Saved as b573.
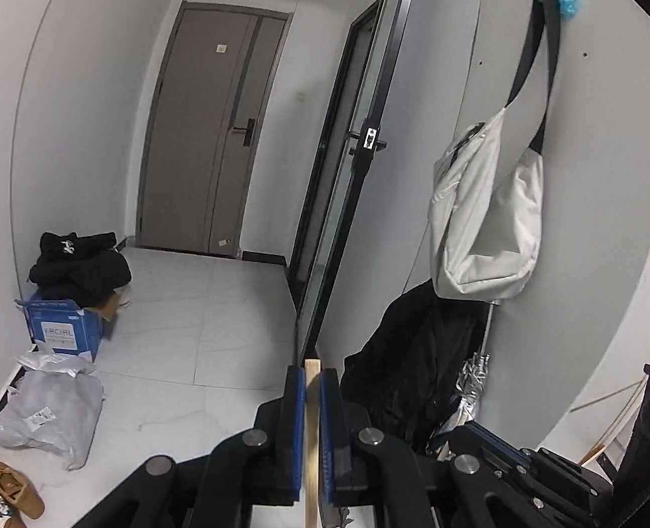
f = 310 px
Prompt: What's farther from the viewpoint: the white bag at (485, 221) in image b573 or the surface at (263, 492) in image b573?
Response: the white bag at (485, 221) in image b573

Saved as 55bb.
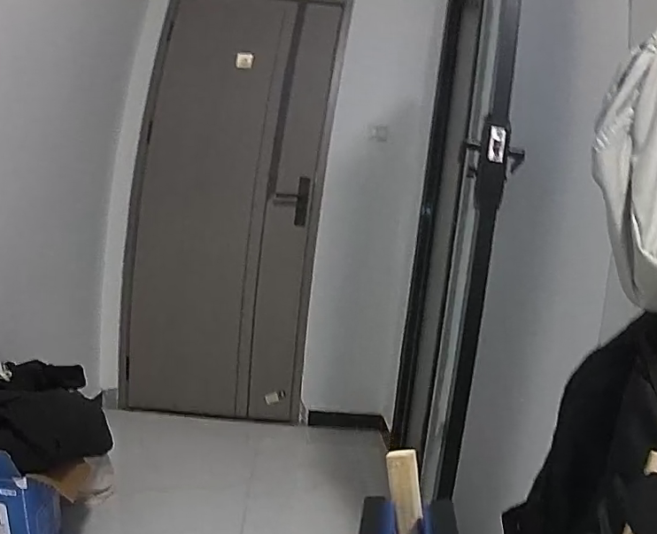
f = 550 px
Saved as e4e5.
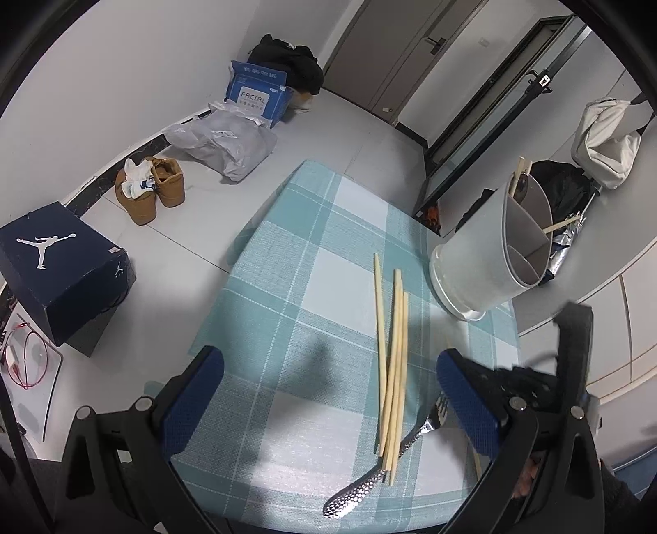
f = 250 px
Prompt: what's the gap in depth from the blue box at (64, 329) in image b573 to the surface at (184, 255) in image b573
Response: roughly 1346 mm

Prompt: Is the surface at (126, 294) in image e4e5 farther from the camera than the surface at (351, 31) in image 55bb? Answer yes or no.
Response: no

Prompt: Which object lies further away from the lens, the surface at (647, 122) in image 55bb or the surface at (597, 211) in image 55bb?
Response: the surface at (597, 211) in image 55bb

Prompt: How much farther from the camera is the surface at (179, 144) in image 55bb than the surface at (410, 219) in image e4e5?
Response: 2014 mm

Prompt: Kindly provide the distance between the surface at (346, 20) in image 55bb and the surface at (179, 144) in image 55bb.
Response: roughly 926 mm

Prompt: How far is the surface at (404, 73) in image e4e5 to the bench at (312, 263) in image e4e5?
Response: roughly 2423 mm

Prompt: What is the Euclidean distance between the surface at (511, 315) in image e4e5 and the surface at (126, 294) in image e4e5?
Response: roughly 819 mm

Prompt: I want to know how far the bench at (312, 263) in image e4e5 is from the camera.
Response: roughly 229 mm

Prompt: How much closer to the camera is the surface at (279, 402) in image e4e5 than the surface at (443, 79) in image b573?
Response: 534 mm

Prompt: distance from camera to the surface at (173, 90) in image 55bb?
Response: roughly 2349 mm

